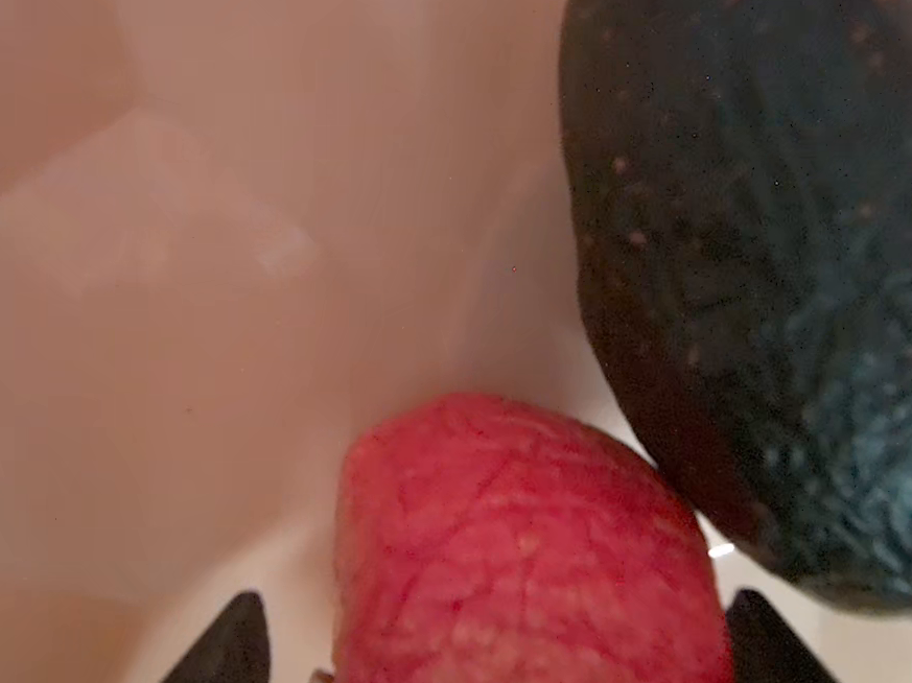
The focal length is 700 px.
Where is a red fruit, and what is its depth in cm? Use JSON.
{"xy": [534, 662], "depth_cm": 7.4}
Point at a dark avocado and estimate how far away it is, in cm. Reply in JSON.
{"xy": [737, 175], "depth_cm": 7.5}
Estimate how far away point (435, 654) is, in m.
0.075
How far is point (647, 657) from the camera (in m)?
0.076
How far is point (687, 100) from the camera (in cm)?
7.7
